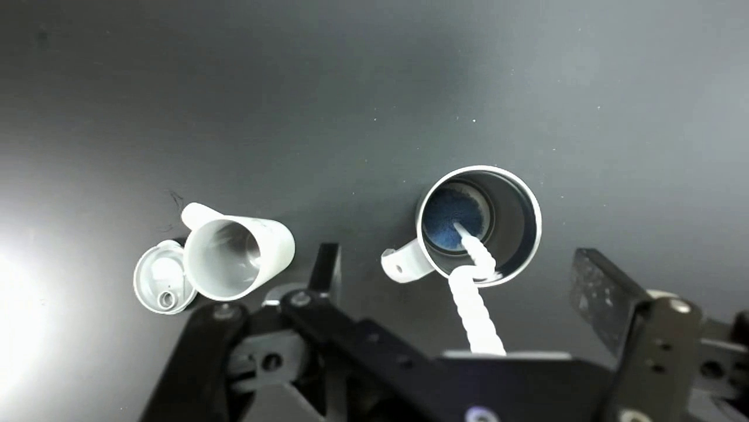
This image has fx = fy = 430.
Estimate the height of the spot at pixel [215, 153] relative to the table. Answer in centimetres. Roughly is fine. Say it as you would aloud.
zero centimetres
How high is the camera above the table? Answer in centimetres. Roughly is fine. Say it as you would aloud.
fifty-four centimetres
